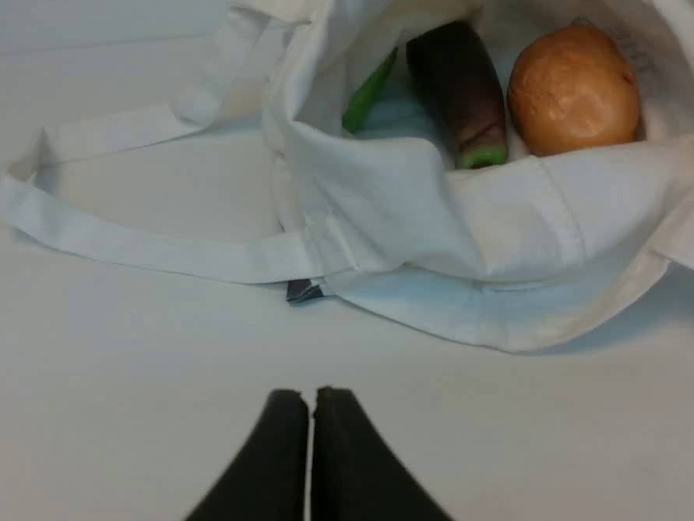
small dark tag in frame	yes
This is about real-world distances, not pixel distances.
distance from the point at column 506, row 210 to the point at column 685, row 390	3.9 inches
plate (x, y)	can't see any plate
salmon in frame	no
